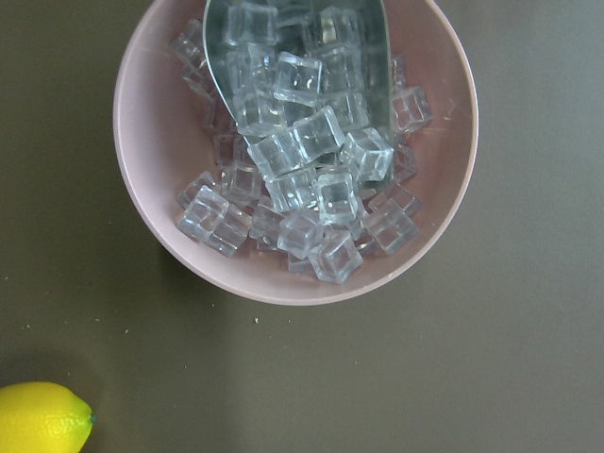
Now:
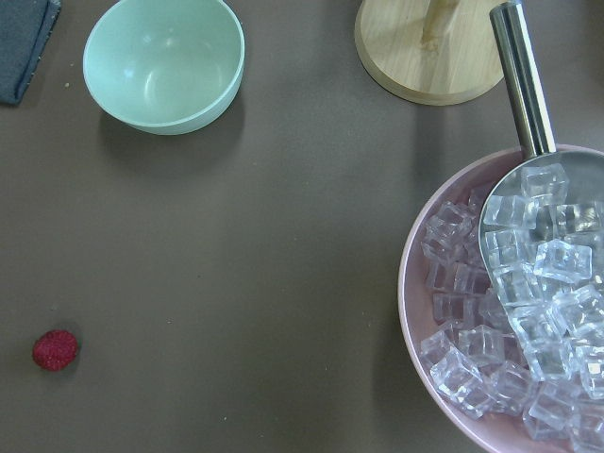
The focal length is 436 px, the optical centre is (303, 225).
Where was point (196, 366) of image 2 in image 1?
out of view
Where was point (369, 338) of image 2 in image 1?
hidden
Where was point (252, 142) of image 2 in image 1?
out of view
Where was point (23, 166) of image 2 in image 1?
out of view
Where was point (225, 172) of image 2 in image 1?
out of view
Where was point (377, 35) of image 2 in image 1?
out of view
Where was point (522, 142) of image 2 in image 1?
out of view
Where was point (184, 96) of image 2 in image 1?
out of view
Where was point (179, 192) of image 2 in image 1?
out of view
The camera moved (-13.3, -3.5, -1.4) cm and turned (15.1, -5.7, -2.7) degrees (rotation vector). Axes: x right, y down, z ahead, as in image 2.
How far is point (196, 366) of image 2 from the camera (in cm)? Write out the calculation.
In image 1: out of view, so can't triangulate
Estimated depth ≈ 35.2 cm
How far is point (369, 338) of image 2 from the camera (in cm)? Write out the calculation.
In image 1: hidden, so can't triangulate
Estimated depth ≈ 35.2 cm
